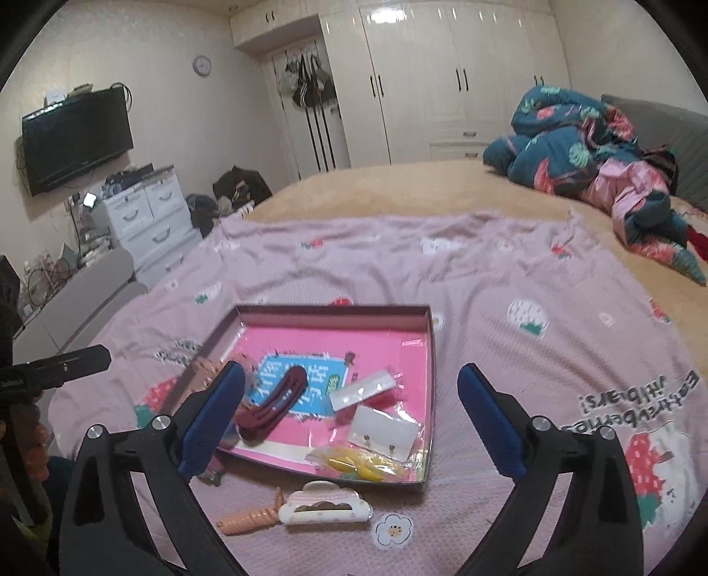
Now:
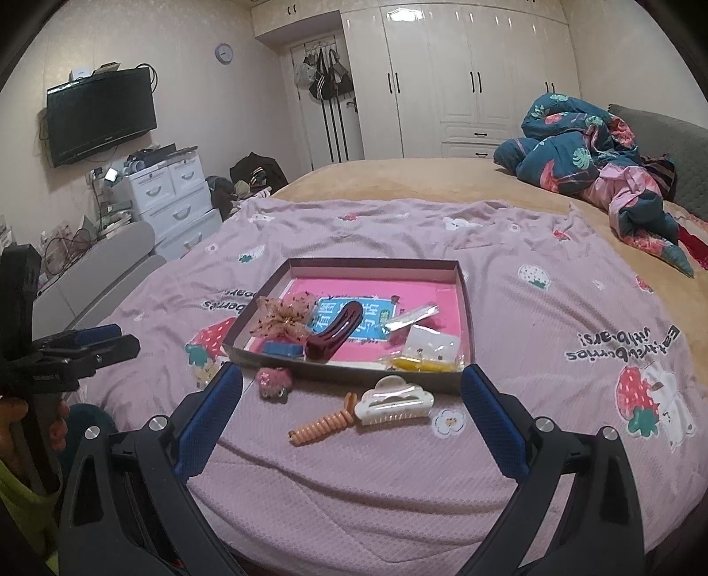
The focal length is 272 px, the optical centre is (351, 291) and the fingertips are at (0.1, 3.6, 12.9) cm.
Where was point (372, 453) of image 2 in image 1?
[302, 555]
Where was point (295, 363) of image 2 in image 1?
[221, 451]
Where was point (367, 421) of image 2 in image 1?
[295, 523]
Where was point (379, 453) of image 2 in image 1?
[309, 556]
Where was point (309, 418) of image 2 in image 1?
[238, 508]
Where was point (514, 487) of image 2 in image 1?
out of view
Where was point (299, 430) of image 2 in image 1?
[226, 521]
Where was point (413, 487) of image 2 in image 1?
out of view
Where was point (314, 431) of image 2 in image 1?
[240, 525]
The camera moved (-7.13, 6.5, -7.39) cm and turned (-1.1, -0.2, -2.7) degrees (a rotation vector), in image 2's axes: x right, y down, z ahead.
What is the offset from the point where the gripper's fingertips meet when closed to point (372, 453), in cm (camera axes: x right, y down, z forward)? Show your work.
Match in image 1: (302, 555)
Lens distortion: too large to triangulate
Estimated depth: about 22.0 cm
Right of the camera: about 2.0 cm
Down from the camera: about 15.0 cm
From the fingertips = (right, down, depth) - fingertips = (2.0, 15.0, 22.0) - (0.1, 3.6, 12.9) = (1.9, 11.4, 9.1) cm
Between the fingers? no
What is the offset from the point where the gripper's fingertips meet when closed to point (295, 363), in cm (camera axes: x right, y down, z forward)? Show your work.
Match in image 1: (221, 451)
Lens distortion: too large to triangulate
Estimated depth: about 28.6 cm
Right of the camera: about -6.1 cm
Down from the camera: about 7.9 cm
From the fingertips = (right, down, depth) - fingertips = (-6.1, 7.9, 28.6) - (0.1, 3.6, 12.9) = (-6.2, 4.3, 15.7) cm
Between the fingers? no
